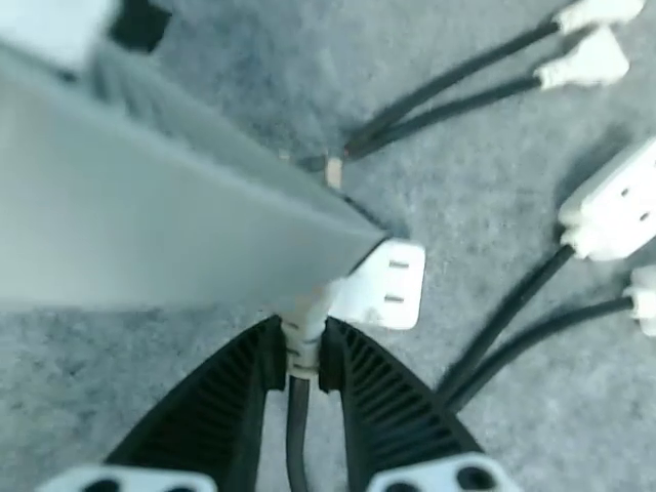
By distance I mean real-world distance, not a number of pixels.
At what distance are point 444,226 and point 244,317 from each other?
8.7 centimetres

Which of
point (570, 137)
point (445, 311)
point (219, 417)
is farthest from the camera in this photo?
point (570, 137)

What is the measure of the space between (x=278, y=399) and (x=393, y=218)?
8.1 centimetres

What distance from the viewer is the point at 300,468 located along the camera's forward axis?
0.522ft

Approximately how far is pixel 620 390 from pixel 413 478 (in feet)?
0.50

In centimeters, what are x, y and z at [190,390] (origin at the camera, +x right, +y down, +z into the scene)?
(-3.1, 3.0, 9.7)

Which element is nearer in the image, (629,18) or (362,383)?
(362,383)

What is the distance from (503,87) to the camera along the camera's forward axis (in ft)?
0.67

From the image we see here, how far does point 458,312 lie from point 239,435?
11.5 centimetres

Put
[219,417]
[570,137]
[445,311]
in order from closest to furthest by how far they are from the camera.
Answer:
[219,417]
[445,311]
[570,137]

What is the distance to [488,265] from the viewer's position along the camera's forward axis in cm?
18.8

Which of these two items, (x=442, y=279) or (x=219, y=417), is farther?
(x=442, y=279)

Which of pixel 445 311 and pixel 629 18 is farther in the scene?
pixel 629 18

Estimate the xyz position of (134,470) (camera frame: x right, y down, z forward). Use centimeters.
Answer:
(-3.4, 3.6, 7.5)

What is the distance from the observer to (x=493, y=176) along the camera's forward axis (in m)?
0.20

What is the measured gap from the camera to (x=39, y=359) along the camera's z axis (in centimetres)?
15.6

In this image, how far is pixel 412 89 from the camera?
0.651 feet

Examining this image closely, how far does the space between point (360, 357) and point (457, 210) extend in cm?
9.9

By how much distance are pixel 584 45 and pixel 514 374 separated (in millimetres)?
148

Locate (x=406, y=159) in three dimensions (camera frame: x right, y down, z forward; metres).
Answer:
(0.027, -0.036, 0.192)

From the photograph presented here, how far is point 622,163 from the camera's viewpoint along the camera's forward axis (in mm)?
191

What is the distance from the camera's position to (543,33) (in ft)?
0.69

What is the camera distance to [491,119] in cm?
20.2
